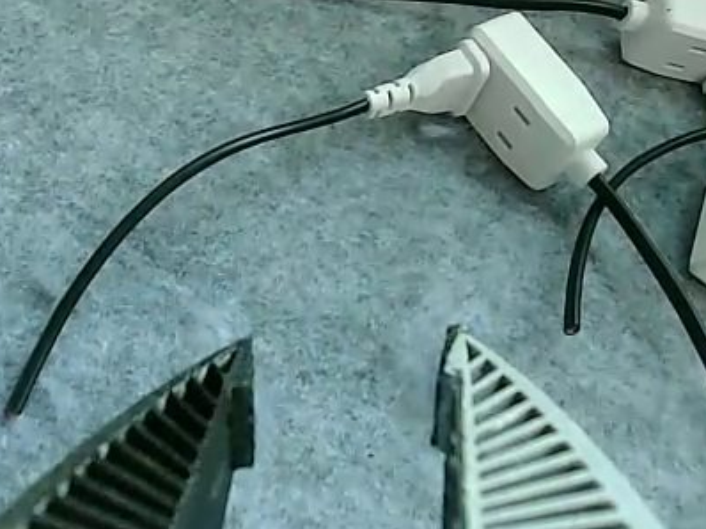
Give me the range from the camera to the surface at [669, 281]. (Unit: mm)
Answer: 227 mm
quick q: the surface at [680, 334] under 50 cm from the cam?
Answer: yes
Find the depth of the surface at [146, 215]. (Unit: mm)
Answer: 210 mm
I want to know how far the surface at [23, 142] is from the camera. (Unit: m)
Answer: 0.210 m
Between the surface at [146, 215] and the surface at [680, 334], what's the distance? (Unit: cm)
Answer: 15.5 cm
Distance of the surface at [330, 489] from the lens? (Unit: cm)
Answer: 18.6 cm
